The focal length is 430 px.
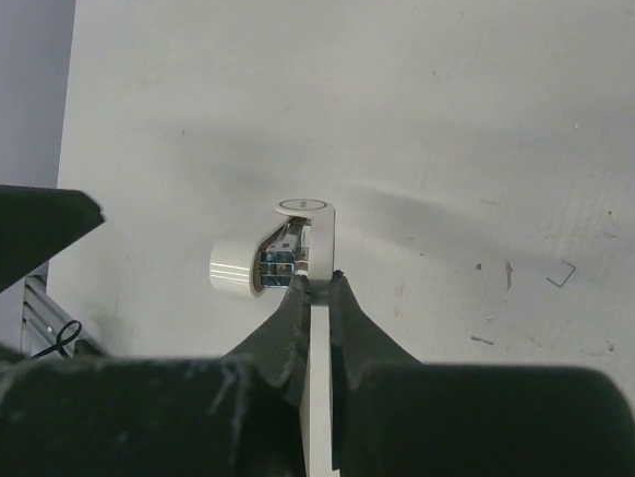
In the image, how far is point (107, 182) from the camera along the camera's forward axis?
0.511 meters

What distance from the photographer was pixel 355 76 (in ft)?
0.942

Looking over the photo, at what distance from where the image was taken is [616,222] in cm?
19.6

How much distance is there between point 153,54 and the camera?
1.465 feet

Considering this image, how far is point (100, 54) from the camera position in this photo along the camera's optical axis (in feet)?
1.713

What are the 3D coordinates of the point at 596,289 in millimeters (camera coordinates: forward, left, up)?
(201, -135, -25)

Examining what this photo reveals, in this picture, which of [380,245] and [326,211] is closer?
[326,211]

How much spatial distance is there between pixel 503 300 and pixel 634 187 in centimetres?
8.2

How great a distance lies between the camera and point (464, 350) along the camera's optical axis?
9.55 inches

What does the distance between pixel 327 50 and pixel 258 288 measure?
218mm

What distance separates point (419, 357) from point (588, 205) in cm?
12.7

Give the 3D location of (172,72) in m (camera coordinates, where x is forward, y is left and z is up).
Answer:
(0.423, 0.144, 0.166)

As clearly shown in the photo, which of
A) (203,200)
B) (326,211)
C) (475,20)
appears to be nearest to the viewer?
(326,211)

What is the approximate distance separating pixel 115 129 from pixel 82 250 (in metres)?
0.169

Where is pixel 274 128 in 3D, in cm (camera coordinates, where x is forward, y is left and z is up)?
(33.5, 3.4, 8.7)

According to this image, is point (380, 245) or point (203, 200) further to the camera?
point (203, 200)

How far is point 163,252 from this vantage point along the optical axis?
43.6 cm

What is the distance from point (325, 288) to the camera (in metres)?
0.134

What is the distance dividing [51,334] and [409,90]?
0.619 m

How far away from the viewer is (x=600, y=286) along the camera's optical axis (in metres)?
0.200

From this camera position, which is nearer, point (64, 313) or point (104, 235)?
point (104, 235)

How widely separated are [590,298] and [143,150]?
0.429 metres

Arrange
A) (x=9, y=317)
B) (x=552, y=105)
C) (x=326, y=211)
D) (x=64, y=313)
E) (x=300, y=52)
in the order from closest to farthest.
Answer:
(x=326, y=211)
(x=552, y=105)
(x=300, y=52)
(x=64, y=313)
(x=9, y=317)
